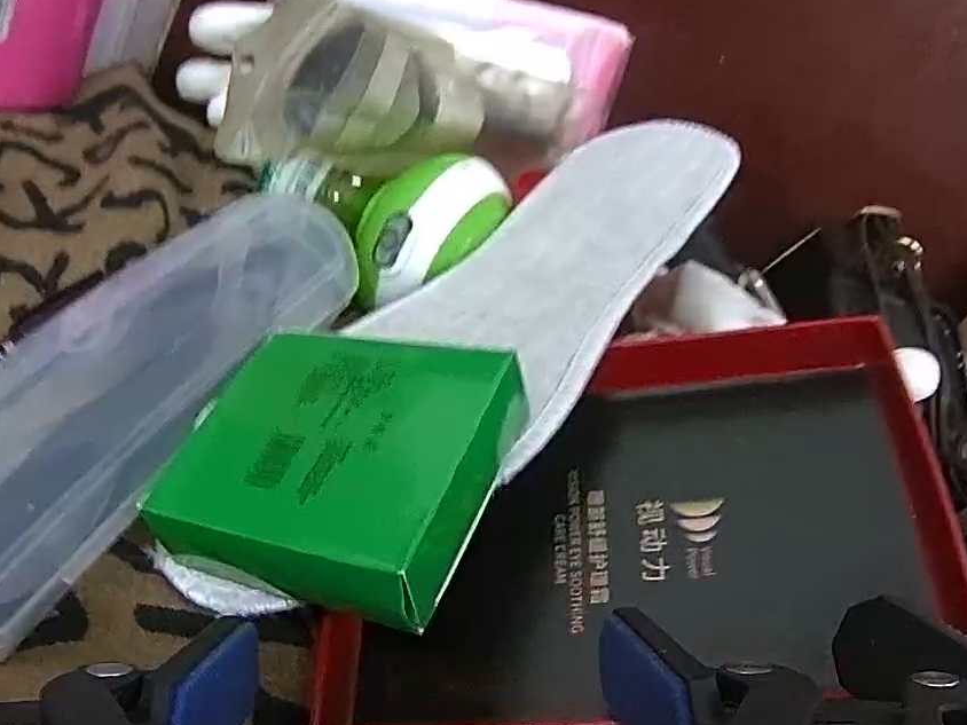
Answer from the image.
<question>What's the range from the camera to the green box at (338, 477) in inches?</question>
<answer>6.4 inches</answer>
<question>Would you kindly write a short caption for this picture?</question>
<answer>A cluttered mix of boxes, an insole and plastic items seen from above a gripper.</answer>
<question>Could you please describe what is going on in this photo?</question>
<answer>An assortment of items is piled together on a dark reddish-brown surface and a patterned brown cloth. Among them are a small box, a shoe insole, a translucent plastic case, a rounded gadget-like item and a shallow box holding a dark package with printed text. Parts of the gripper show along the bottom edge.</answer>
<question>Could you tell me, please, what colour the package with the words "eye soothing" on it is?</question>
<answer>Black or very dark grey</answer>
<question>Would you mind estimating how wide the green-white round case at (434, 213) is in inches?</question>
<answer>1.3 inches</answer>
